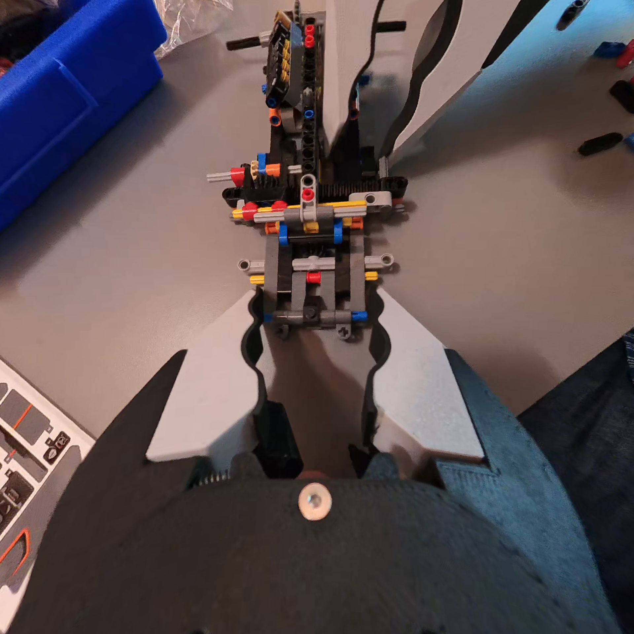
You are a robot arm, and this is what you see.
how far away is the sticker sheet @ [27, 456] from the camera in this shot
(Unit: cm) 14.4 centimeters
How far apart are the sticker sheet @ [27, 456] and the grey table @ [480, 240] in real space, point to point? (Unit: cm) 28.0 centimeters
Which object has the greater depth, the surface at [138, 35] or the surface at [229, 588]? The surface at [138, 35]
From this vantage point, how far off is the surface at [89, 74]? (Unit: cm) 14.8 centimeters
